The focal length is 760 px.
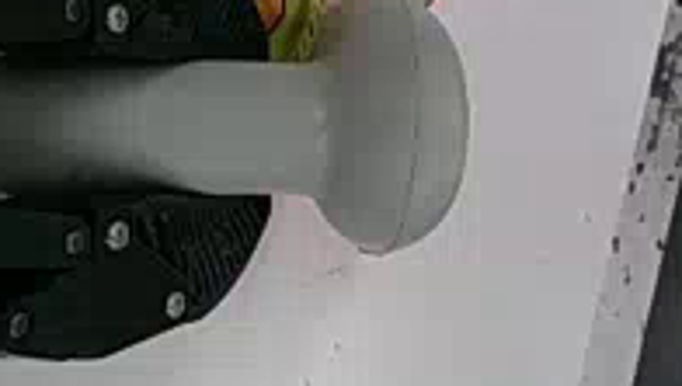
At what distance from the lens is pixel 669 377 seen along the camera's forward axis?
207.4 cm

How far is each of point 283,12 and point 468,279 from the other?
218 millimetres

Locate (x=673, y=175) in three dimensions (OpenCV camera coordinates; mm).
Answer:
(883, -40, 1901)

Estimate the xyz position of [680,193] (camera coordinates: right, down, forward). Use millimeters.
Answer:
(917, 7, 1933)

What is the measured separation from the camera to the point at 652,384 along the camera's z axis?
6.614ft

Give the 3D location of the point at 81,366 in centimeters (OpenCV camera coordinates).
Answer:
(-8.9, 6.1, 30.0)

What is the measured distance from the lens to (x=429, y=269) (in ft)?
1.284

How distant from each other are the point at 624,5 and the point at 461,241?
0.628ft

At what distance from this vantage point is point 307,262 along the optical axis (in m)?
0.349

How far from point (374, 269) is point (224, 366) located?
80 millimetres

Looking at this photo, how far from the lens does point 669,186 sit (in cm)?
189.3

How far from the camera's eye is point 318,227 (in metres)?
0.348

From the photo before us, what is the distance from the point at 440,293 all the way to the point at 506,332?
0.209 feet

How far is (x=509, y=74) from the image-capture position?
0.401m

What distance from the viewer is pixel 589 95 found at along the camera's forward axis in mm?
445

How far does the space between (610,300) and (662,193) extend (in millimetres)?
327

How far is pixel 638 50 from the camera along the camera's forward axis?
0.467 meters

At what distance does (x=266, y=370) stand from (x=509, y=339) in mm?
158
